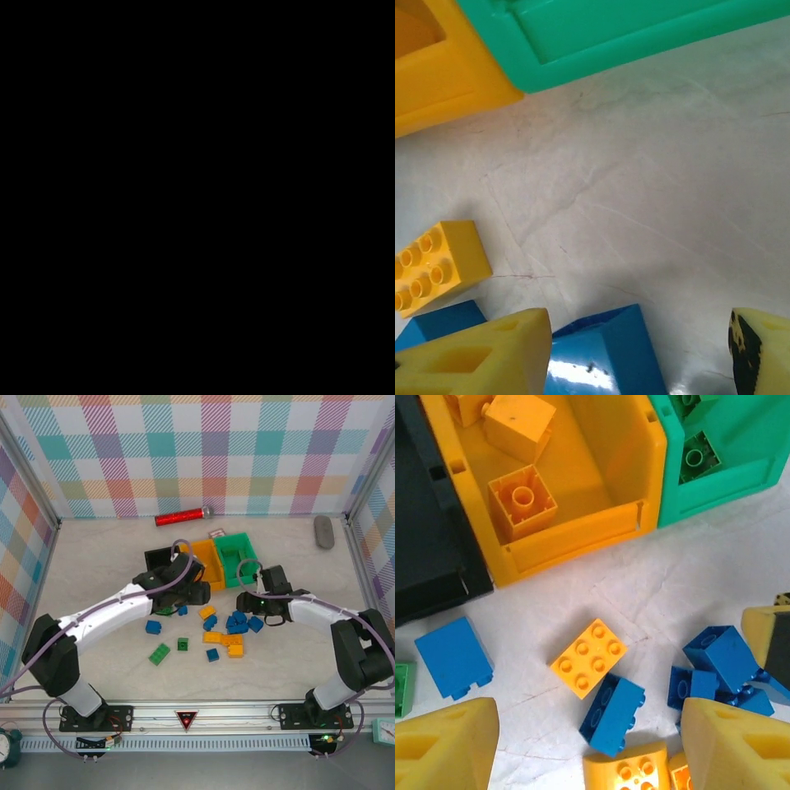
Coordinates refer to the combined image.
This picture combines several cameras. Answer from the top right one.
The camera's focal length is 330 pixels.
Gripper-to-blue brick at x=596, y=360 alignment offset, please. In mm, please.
14 millimetres to the left and 22 millimetres down

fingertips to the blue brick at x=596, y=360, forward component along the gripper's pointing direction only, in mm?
6 millimetres

